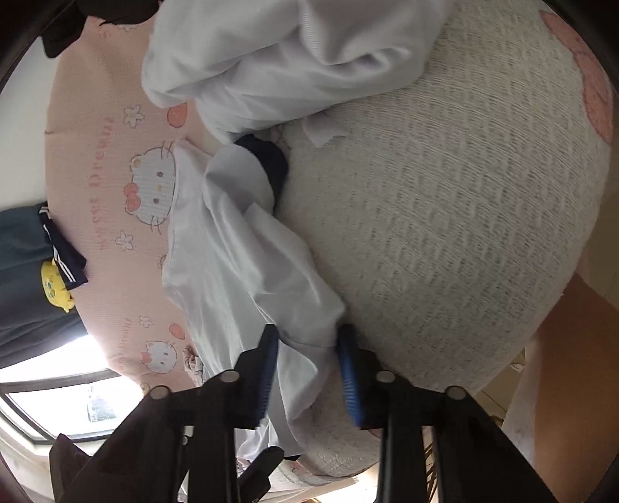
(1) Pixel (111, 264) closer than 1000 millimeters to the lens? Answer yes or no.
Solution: yes
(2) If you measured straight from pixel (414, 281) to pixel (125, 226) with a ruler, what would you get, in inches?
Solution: ~22.2 inches
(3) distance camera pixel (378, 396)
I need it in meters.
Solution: ~0.070 meters
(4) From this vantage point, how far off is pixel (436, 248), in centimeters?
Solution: ~7.8 centimeters
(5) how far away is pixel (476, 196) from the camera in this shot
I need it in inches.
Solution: ~2.4 inches
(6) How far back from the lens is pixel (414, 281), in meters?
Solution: ~0.088 meters
